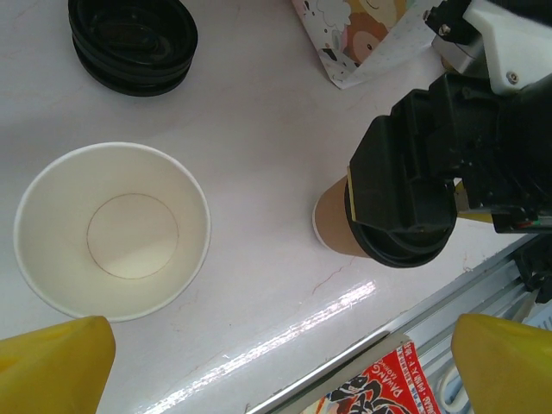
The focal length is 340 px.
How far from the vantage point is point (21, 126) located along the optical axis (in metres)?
0.258

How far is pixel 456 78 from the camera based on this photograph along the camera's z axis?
0.144 m

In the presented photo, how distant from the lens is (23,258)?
149mm

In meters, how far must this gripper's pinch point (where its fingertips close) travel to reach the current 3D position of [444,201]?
0.106

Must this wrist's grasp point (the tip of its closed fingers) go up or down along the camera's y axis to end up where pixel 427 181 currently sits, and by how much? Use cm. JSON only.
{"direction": "up", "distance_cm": 4.6}

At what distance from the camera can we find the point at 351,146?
0.353m

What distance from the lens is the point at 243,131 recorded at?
317 millimetres

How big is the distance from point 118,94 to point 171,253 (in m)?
0.144

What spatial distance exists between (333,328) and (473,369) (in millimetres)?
245

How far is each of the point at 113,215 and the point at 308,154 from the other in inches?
7.24

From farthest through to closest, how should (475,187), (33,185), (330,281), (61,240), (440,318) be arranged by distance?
(440,318) > (330,281) > (61,240) > (33,185) > (475,187)

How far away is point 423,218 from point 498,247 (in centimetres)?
32.0

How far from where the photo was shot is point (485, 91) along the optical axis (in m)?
0.147

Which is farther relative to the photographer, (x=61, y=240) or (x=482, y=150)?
(x=61, y=240)

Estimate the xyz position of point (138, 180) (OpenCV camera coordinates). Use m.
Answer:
(-0.090, -0.017, 0.220)

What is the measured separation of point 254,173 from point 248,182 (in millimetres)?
10

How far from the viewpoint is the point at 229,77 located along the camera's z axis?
0.320 m

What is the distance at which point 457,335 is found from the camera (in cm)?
9.1

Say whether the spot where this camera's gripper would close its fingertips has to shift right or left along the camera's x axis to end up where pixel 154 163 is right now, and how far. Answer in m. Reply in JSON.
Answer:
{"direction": "left", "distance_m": 0.067}

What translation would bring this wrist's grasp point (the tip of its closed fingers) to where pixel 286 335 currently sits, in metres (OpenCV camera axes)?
(0.008, 0.081, 0.209)

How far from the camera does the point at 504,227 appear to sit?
0.153 meters

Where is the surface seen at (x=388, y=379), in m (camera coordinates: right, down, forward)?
(0.102, 0.159, 0.308)

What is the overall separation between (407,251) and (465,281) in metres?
0.209

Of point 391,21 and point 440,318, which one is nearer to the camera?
point 391,21

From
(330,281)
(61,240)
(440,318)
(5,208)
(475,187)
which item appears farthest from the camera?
(440,318)

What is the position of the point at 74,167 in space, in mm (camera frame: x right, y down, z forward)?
(-102, -20, 169)

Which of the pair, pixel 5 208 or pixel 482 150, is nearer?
pixel 482 150
